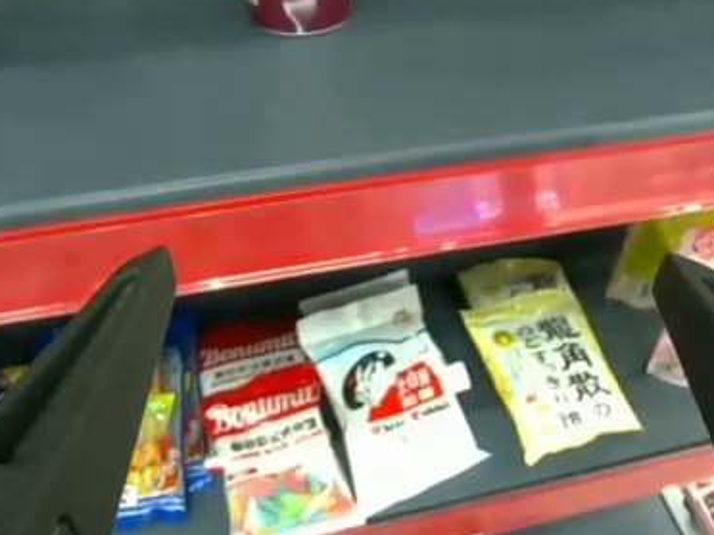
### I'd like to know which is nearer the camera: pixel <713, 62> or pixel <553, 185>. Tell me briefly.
That would be pixel <553, 185>.

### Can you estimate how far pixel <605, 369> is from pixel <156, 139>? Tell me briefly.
My estimate is 54.7 cm.

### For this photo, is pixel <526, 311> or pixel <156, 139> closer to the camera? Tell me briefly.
Should be pixel <156, 139>.

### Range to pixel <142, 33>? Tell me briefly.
Roughly 40.0 cm.

